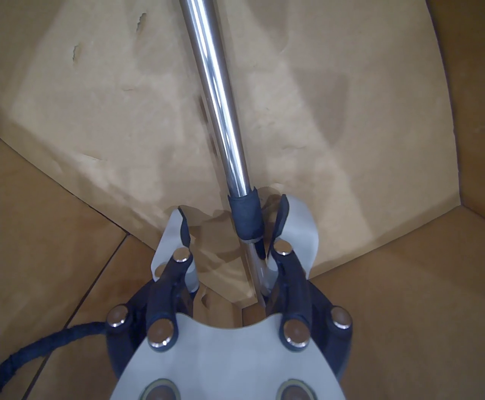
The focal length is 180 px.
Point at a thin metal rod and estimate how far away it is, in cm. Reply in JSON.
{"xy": [199, 13], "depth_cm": 6.2}
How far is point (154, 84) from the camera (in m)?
0.09
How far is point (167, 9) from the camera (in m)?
0.07
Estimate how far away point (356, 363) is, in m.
0.12
